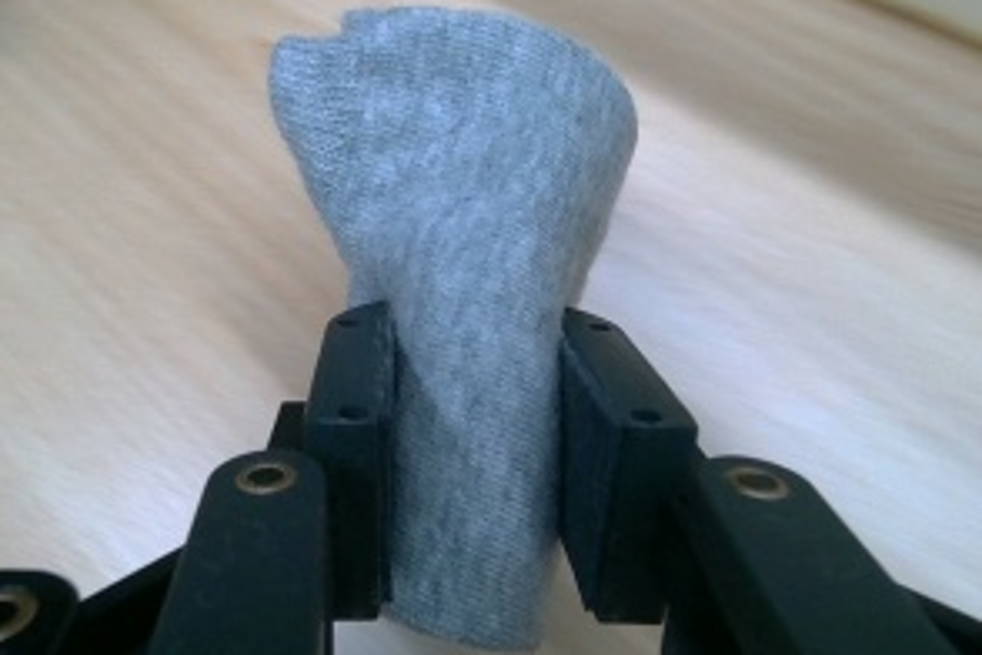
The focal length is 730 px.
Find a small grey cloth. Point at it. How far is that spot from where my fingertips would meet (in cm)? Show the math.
Where the fingertips would meet: pixel (463, 382), depth ≈ 11.2 cm
Small grey cloth: pixel (459, 125), depth ≈ 9.3 cm
Forward = object depth - fingertip depth = 9.3 - 11.2 = -1.9 cm
Right of the fingertips ≈ -0.2 cm
Down from the fingertips ≈ -3.4 cm
Straight-line distance = √(forward² + right² + down²) = √((-1.9)² + (-0.2)² + (-3.4)²) = 3.9 cm
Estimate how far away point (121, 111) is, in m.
0.186
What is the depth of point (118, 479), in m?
0.146
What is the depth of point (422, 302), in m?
0.093
